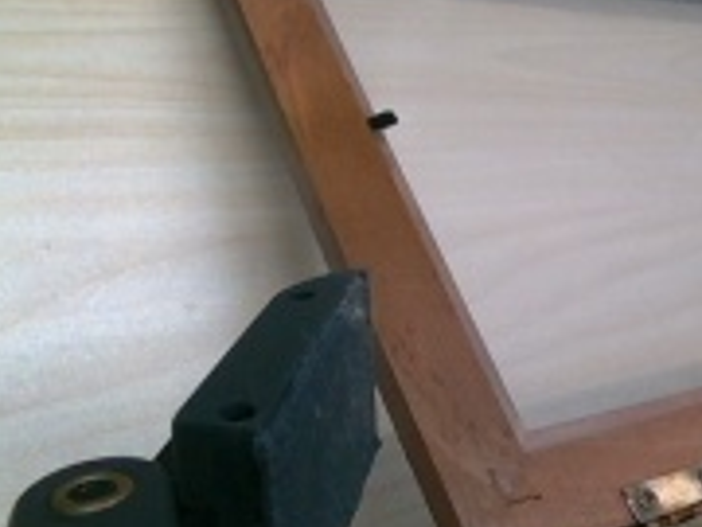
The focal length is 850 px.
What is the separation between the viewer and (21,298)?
176 mm

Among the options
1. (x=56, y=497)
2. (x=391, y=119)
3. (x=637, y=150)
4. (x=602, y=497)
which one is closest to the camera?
(x=56, y=497)

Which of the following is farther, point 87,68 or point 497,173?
point 497,173

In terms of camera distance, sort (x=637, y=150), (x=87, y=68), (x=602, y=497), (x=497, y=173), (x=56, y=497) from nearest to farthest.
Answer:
(x=56, y=497), (x=602, y=497), (x=87, y=68), (x=497, y=173), (x=637, y=150)

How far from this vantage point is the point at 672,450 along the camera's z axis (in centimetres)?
14.7

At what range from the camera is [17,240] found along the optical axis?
0.181 metres

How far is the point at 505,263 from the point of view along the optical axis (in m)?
0.218

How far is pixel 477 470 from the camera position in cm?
13.6

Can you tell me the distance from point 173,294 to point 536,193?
0.102m

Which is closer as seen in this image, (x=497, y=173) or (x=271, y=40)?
(x=271, y=40)

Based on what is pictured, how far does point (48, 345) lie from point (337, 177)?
0.203ft

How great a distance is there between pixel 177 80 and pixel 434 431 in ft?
0.374

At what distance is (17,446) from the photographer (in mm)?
163

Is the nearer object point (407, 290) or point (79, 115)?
point (407, 290)

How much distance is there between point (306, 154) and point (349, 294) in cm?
8.0

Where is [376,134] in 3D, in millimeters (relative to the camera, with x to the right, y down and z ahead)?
(6, -27, 182)

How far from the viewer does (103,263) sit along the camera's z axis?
0.604 feet

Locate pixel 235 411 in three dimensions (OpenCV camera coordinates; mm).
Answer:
(-9, 13, 75)

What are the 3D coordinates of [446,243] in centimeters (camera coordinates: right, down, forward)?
(2.4, -0.5, 21.4)

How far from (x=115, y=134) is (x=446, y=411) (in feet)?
0.334

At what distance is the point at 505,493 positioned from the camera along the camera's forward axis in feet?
0.440

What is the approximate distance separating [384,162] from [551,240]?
7.0 centimetres

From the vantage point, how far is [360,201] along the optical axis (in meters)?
0.168
